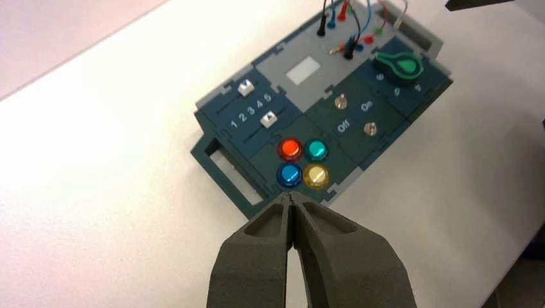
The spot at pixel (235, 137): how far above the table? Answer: It's 8.7 centimetres up.
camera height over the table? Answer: The camera is at 42.4 centimetres.
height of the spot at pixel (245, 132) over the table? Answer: It's 8.7 centimetres up.
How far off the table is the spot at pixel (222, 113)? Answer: Its height is 8.6 centimetres.
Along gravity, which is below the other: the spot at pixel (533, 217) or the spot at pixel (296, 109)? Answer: It's the spot at pixel (533, 217).
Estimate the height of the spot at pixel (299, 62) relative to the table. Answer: It's 8.6 centimetres up.
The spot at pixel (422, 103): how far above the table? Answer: It's 8.7 centimetres up.
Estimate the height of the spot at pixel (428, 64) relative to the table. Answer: Its height is 8.7 centimetres.
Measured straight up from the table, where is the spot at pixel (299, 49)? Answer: It's 8.6 centimetres up.
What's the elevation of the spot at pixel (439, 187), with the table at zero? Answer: It's 0.0 centimetres up.
